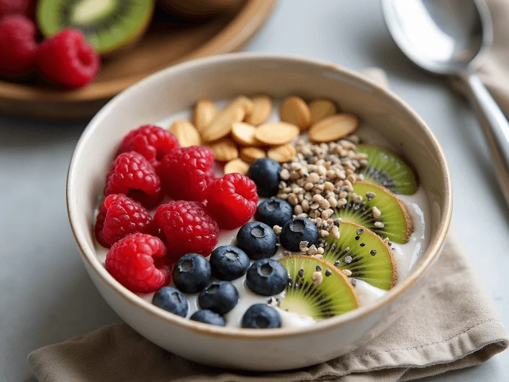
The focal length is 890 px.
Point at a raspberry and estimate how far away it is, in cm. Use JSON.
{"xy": [139, 263], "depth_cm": 32.4}
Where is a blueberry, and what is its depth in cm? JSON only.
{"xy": [191, 273], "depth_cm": 32.7}
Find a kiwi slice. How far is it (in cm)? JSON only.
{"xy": [316, 291], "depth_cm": 32.9}
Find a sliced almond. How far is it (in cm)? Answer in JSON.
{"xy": [333, 128], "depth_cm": 39.7}
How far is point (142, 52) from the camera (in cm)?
47.5
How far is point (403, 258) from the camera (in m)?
0.345
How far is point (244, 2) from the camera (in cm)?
48.5
